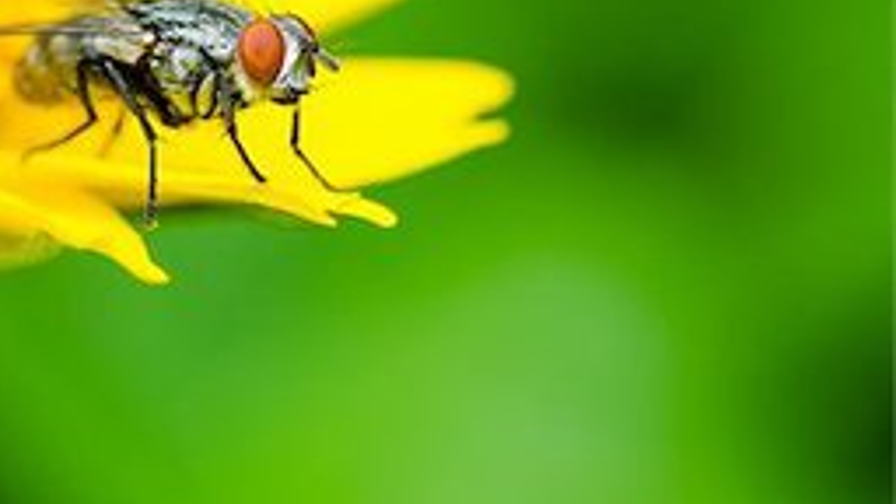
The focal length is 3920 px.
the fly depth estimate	8.4 centimetres.
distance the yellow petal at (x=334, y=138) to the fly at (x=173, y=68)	0.4 centimetres.
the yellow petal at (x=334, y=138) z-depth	8.6 centimetres.
